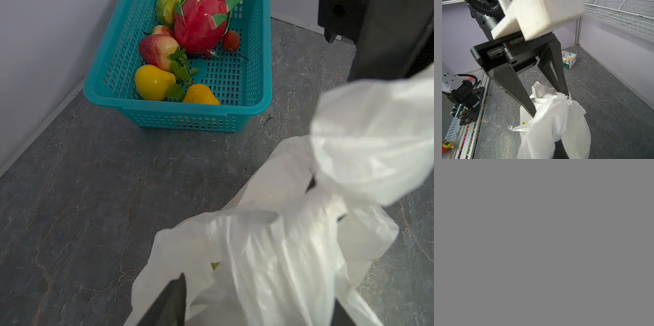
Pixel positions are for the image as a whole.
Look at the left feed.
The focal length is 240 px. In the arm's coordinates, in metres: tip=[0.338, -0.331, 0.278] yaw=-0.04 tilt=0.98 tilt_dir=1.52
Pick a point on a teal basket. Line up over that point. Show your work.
Teal basket: at (117, 68)
Where the gripper would land: (238, 295)
Gap right in the picture ≈ -0.193 m
Gap up in the picture ≈ 0.307 m
Picture right, in the arm's axes = (cos(yaw), sin(yaw)) = (cos(-0.04), sin(-0.04)) = (0.999, -0.040)
Picture up, in the arm's axes = (-sin(yaw), cos(yaw)) = (0.040, 0.999)
Move = gap right × picture right + gap up × picture up = -0.193 × (0.999, -0.040) + 0.307 × (0.040, 0.999) = (-0.181, 0.314) m
Goal = tip + move = (0.338, -0.331) + (-0.181, 0.314) = (0.157, -0.017) m
Distance to move = √((-0.181)² + 0.314²) = 0.362 m
Already lined up (within 0.02 m)? 0.362 ≥ 0.02, so no
